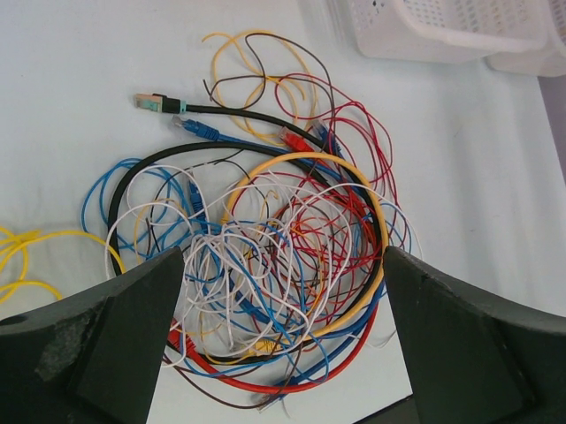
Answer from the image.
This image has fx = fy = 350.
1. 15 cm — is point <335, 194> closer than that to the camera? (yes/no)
No.
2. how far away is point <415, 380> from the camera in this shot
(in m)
0.114 m.
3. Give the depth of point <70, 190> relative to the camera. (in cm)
27.3 cm.
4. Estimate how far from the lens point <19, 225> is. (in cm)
25.5 cm.
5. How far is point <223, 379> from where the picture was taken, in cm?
28.4 cm.
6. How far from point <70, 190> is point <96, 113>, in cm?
6.9 cm.
